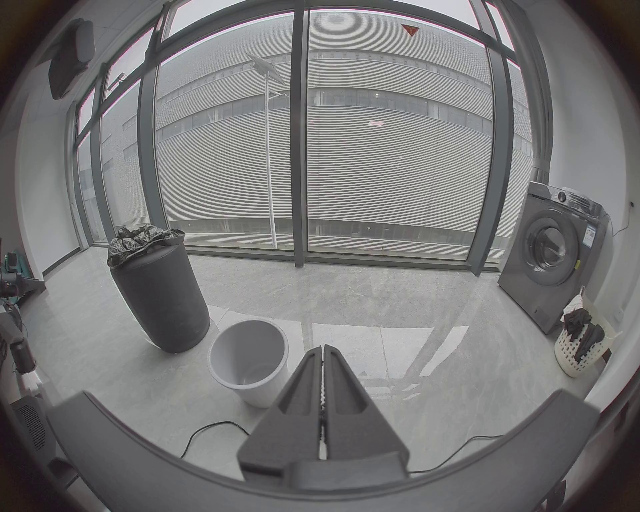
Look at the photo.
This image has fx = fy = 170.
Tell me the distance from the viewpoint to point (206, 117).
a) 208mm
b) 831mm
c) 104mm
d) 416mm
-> d
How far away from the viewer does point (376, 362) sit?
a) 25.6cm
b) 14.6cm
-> a
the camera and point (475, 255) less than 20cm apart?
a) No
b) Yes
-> a
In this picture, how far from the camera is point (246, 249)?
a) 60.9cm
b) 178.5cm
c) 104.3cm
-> a
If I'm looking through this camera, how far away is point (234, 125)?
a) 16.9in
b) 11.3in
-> a
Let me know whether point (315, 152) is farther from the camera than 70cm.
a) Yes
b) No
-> b
